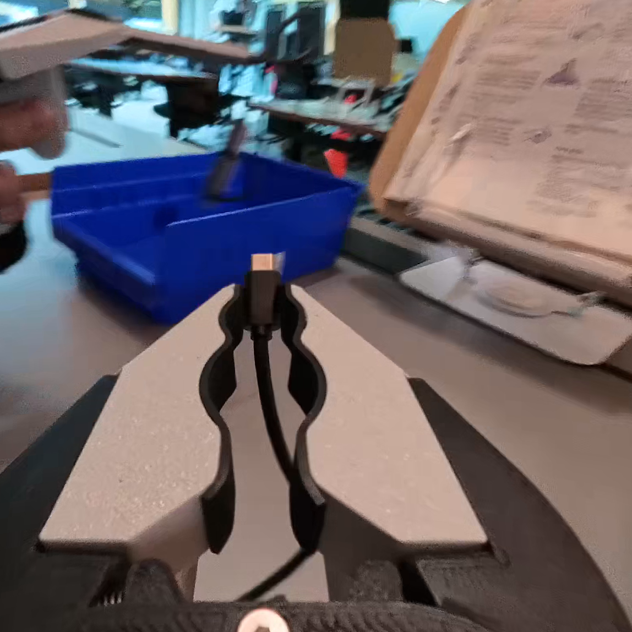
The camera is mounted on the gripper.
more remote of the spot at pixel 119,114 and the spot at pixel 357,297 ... the spot at pixel 119,114
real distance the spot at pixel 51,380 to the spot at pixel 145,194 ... 30.0 cm
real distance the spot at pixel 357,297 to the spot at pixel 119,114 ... 529.0 cm
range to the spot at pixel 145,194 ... 53.5 cm
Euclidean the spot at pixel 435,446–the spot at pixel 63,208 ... 50.5 cm
